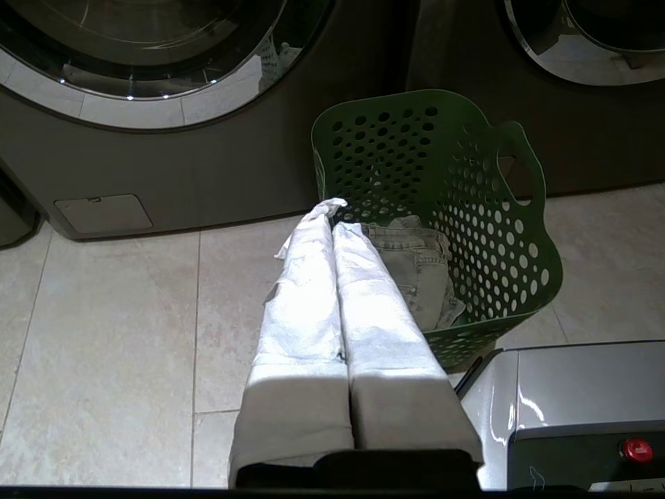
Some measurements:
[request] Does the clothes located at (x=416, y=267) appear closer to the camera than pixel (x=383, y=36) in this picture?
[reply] No.
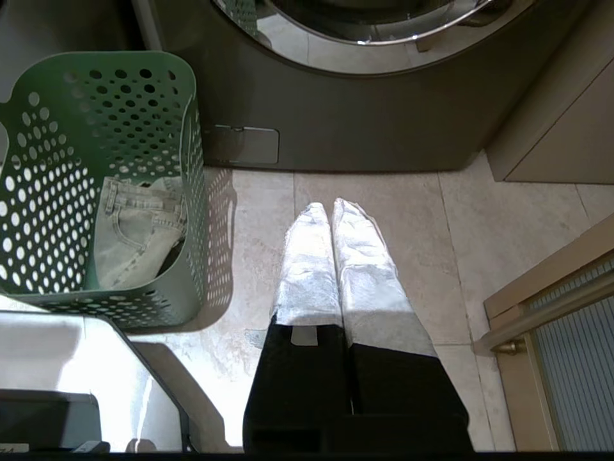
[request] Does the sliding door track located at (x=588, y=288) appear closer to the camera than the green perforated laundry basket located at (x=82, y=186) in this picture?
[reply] Yes.
